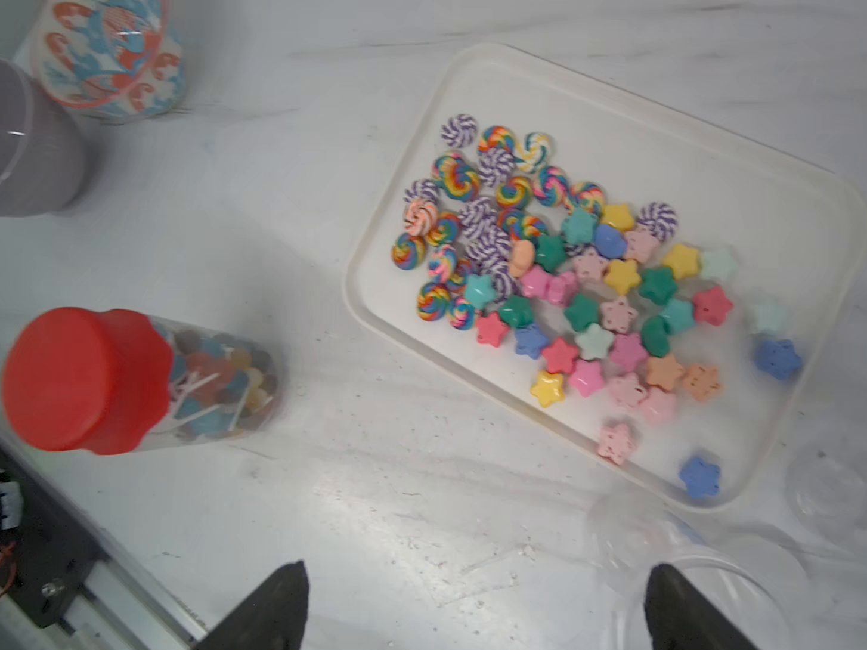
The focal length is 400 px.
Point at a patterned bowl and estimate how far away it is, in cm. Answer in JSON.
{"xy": [104, 48], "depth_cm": 34.6}
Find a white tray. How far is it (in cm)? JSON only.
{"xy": [751, 200], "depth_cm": 27.1}
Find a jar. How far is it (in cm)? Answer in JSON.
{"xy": [115, 381], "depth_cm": 19.0}
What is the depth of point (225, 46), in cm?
35.3
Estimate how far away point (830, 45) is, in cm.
27.4
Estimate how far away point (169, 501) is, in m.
0.318
